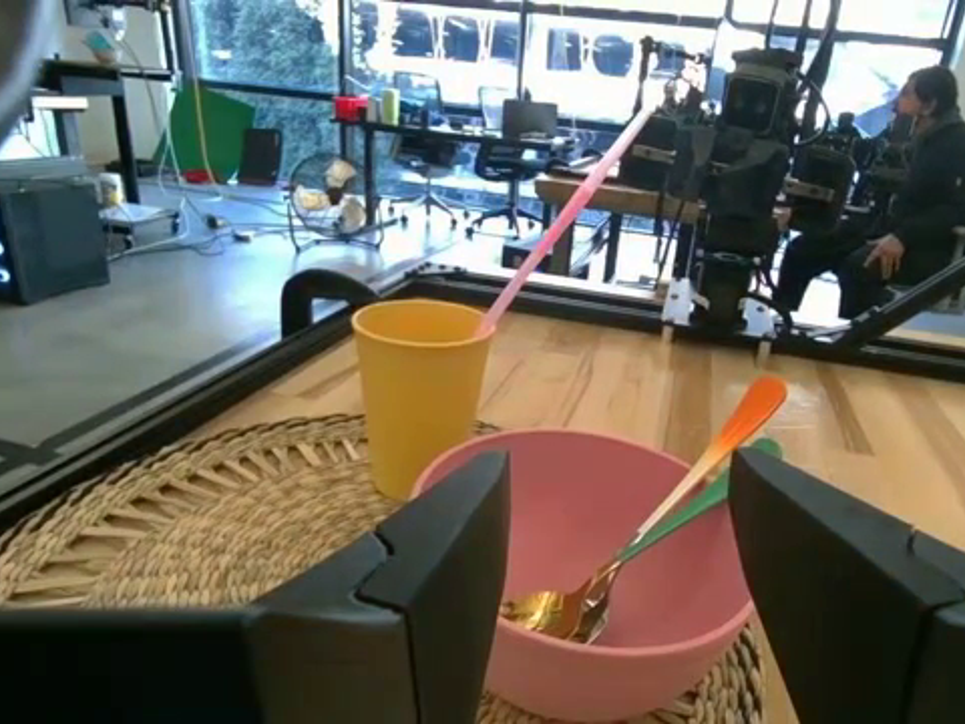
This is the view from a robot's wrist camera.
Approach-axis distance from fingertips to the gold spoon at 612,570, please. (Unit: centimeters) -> Close to 14.0 cm.
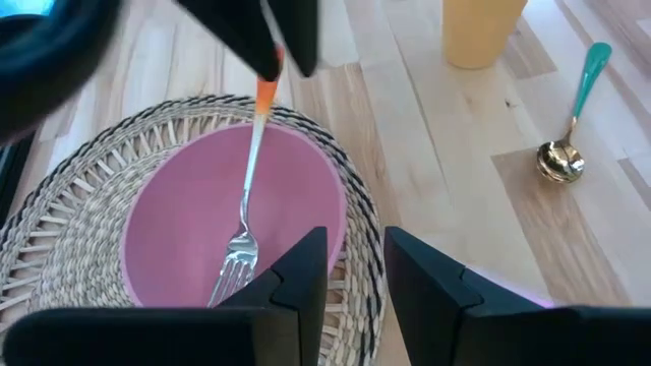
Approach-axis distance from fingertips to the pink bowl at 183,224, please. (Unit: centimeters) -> Close to 13.7 cm.
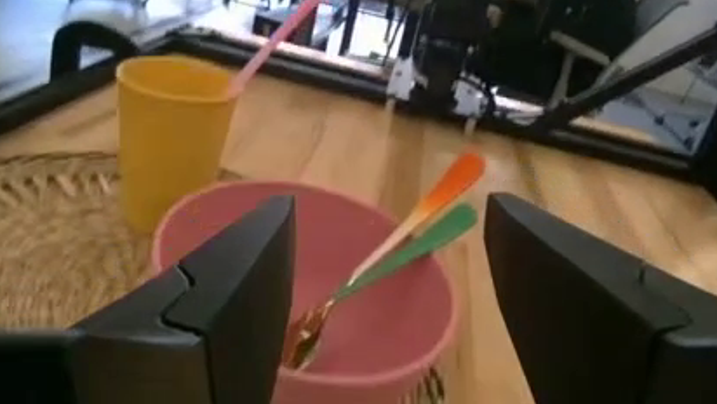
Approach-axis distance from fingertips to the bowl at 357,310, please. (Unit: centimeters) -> Close to 16.6 cm.
